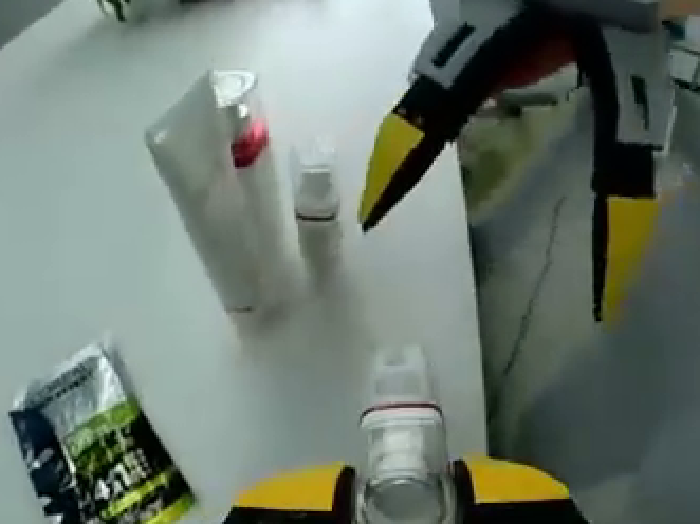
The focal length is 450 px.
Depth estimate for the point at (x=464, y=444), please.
about 271 millimeters

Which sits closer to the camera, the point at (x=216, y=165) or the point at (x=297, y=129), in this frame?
the point at (x=216, y=165)

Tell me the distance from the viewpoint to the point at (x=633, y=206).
about 144 millimeters

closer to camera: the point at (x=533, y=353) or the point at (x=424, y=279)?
the point at (x=533, y=353)

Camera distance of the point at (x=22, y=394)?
about 292 millimeters

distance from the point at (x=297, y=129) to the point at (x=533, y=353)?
about 344 millimeters

